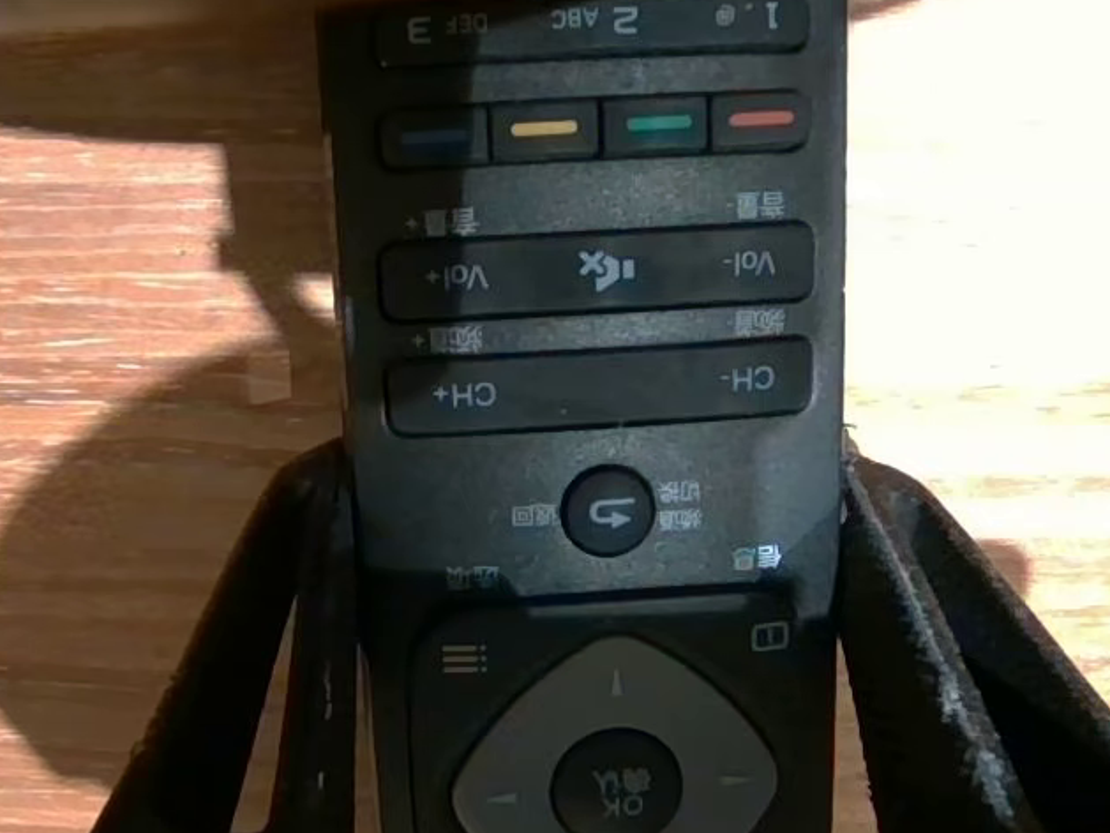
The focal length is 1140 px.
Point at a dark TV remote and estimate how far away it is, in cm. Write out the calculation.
Location: (579, 122)
Opposite edges: (359, 525), (837, 525)
Apparent size = 837 - 359 = 478 px
Physical size ~ 3.5 cm
Depth = focal length * physical size / apparent size = 1140 * 3.5 / 478 = 8.3 cm
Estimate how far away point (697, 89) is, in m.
0.08
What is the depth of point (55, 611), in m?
0.15
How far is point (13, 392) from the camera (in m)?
0.14
